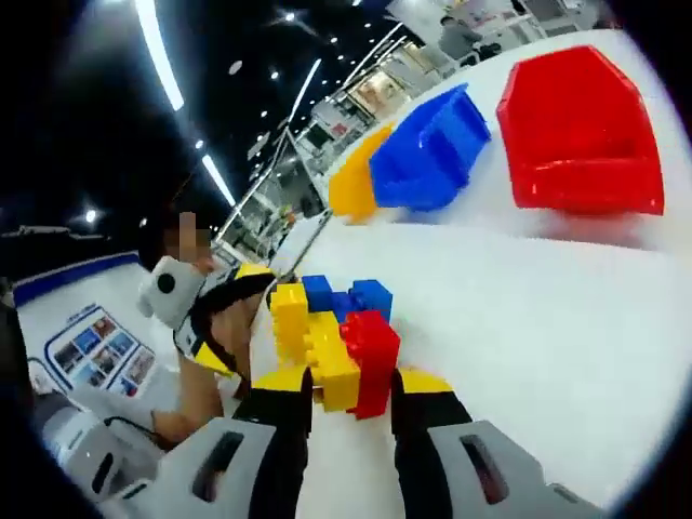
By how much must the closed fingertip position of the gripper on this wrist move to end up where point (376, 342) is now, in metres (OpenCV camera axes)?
(0.001, -0.017, -0.025)

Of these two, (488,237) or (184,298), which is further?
(184,298)

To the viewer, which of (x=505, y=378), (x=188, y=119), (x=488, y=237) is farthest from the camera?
(x=188, y=119)

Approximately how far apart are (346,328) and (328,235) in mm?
417

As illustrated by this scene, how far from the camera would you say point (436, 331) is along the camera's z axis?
15.7 centimetres

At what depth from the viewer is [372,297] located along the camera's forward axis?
148mm

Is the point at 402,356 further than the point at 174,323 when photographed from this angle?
No

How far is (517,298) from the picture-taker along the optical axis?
0.385 feet

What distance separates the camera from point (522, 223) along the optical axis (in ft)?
0.464

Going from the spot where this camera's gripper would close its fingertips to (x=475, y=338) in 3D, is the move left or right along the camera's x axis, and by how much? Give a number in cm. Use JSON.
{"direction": "right", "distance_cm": 7.1}

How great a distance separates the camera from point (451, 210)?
0.225 m

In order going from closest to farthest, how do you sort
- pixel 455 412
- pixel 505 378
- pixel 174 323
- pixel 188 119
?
pixel 455 412 → pixel 505 378 → pixel 174 323 → pixel 188 119

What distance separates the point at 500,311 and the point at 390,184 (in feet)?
0.700

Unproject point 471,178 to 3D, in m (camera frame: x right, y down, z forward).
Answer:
(0.140, -0.095, 0.224)

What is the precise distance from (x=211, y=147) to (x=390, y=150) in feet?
14.371

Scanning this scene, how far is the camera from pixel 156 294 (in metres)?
0.188

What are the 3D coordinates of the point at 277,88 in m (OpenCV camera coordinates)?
(-1.401, -3.335, 3.289)

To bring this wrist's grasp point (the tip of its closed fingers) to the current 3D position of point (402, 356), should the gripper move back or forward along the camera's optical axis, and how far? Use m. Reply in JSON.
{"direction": "forward", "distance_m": 0.040}

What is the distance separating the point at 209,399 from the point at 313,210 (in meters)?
0.570

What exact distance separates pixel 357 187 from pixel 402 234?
140mm

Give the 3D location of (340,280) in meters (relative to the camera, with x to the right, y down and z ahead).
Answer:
(-0.015, 0.028, 0.335)

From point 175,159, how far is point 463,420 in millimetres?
4083

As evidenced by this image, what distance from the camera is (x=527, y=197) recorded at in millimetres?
115

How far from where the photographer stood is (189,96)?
177.1 centimetres

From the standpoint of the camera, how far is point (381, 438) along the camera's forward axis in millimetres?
130

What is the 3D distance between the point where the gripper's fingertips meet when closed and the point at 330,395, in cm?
3.7

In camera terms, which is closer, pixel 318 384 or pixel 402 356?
pixel 318 384
